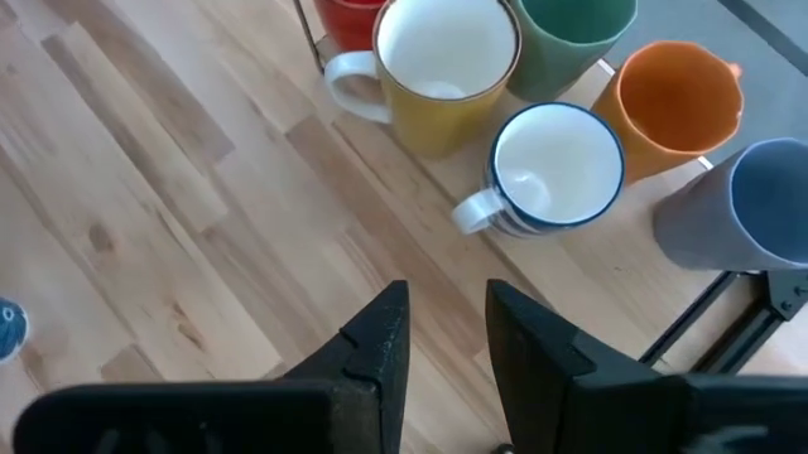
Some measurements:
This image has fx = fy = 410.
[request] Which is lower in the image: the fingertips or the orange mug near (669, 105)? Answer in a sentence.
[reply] The fingertips are lower in the image.
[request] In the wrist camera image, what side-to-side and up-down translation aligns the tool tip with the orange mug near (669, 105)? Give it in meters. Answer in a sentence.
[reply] Adjust 0.197 m to the right and 0.033 m up.
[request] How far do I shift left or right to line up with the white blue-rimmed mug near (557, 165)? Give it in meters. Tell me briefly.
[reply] About 0.101 m to the right, I think.
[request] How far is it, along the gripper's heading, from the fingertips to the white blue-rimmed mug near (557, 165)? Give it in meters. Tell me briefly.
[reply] Around 0.217 m to go.
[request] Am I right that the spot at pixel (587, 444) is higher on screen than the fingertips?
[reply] No.
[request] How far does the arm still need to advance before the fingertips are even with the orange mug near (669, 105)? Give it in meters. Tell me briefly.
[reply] Roughly 0.247 m.
